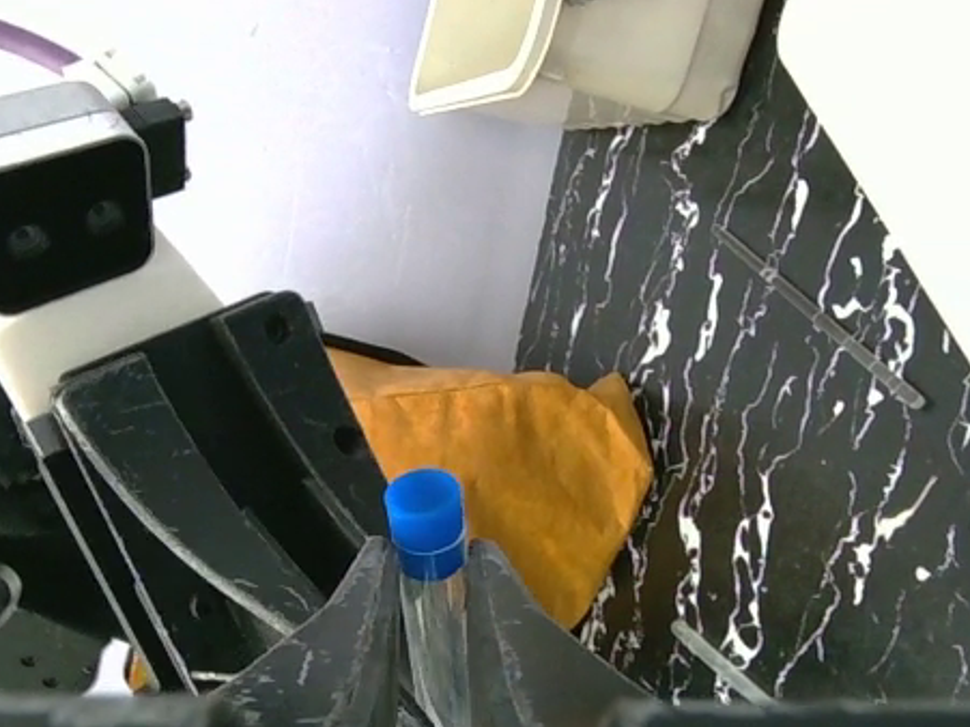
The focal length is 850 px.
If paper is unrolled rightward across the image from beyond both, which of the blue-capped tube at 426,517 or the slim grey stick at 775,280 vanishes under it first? the blue-capped tube
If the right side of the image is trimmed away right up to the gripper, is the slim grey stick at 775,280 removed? yes
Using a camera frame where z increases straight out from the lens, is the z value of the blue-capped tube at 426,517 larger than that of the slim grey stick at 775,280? no
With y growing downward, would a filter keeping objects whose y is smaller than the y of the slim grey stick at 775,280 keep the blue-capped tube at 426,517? no
